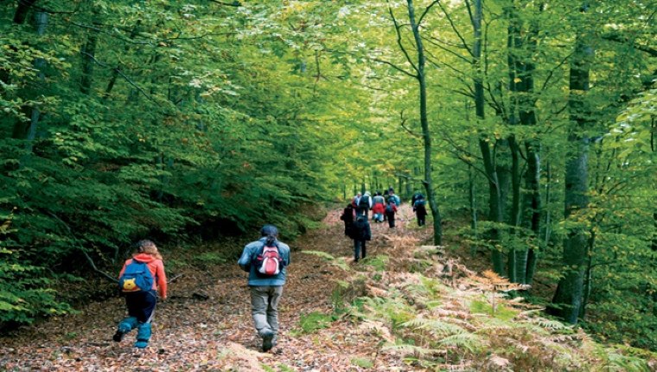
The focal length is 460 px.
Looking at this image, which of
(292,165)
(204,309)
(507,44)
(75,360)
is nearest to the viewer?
(75,360)

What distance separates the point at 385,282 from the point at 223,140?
7.54m

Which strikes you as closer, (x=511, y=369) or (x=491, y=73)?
(x=511, y=369)

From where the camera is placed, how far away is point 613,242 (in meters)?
11.8

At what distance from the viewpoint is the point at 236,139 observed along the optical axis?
1405 cm

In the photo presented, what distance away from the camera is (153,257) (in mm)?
7293

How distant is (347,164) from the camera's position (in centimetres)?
1938

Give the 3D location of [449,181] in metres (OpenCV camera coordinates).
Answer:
(4.77, -0.19, 18.08)

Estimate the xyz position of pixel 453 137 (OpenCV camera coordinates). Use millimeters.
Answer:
(3908, -1528, 14297)

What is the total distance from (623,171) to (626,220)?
4070 millimetres

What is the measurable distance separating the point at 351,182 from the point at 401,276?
25840 millimetres

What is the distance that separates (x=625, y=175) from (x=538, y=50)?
3605mm

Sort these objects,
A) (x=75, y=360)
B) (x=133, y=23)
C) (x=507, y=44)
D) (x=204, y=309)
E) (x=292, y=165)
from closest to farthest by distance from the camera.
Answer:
(x=75, y=360), (x=133, y=23), (x=204, y=309), (x=507, y=44), (x=292, y=165)

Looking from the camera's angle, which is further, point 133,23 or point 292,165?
point 292,165

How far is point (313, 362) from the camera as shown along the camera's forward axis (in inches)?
244

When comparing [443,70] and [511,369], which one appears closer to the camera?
[511,369]

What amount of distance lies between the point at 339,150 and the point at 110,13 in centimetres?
1106

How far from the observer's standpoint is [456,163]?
17.9m

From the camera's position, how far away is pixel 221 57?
10.0 m

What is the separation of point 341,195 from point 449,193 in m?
37.6

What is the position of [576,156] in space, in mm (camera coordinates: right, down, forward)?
(6318, -761, 11656)

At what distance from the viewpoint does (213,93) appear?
29.0 feet

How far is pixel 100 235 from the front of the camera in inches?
449
